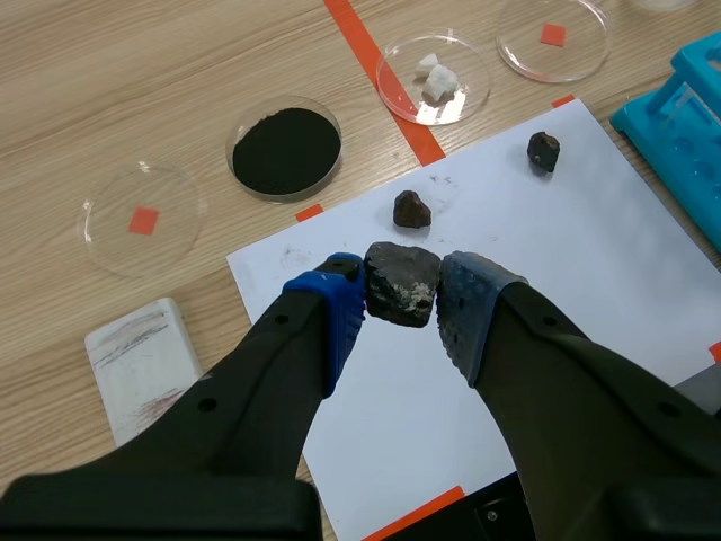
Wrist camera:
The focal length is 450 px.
What's the as-the-crow-flies distance from point 483,200 to point 314,318? Use inches.
=> 9.5
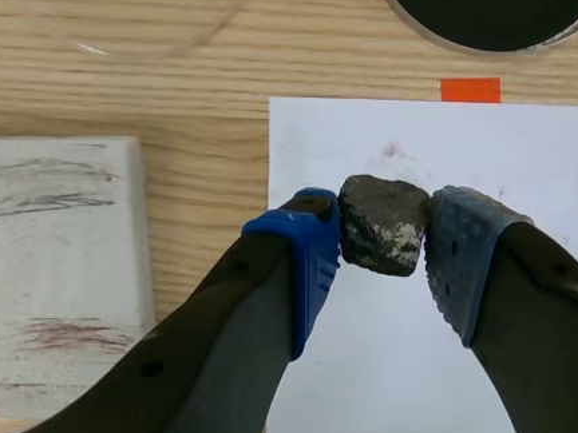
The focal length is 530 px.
What's the as-the-crow-flies distance from point 308,74 to point 426,42? Use inches.
=> 1.6
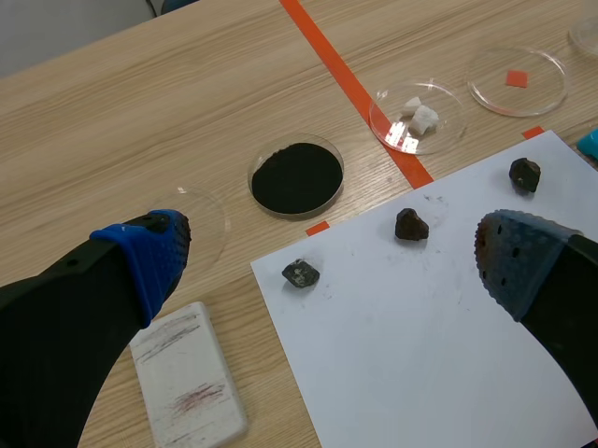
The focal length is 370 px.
What's the as-the-crow-flies distance from point 10,217 to point 278,408? Use inches.
=> 12.9
